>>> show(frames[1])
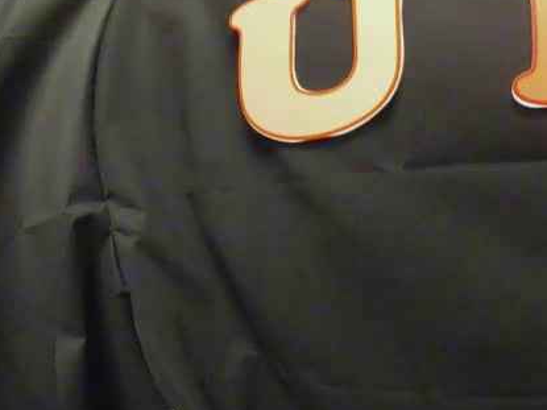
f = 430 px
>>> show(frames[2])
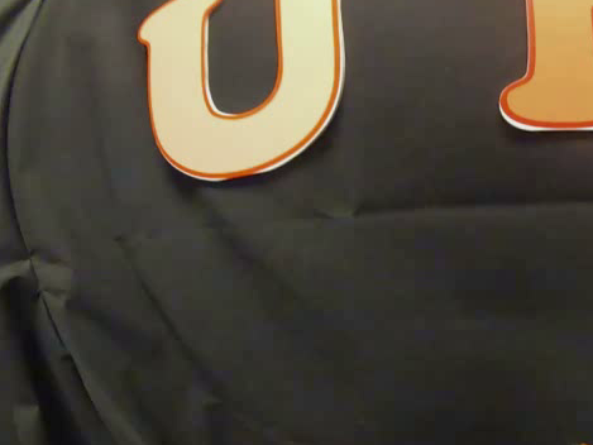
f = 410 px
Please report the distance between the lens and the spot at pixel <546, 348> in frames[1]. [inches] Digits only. 20.8
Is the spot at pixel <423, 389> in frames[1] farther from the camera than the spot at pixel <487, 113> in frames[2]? yes
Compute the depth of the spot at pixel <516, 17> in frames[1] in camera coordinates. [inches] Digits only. 19.8
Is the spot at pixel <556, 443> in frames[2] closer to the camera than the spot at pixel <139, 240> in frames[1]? yes
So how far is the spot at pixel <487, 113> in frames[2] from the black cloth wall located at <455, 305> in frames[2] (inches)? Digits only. 9.8
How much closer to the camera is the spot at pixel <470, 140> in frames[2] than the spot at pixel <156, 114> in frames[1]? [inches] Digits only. 19.2
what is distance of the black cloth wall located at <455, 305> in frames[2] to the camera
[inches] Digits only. 17.2
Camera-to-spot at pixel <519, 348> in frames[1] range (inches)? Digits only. 21.7
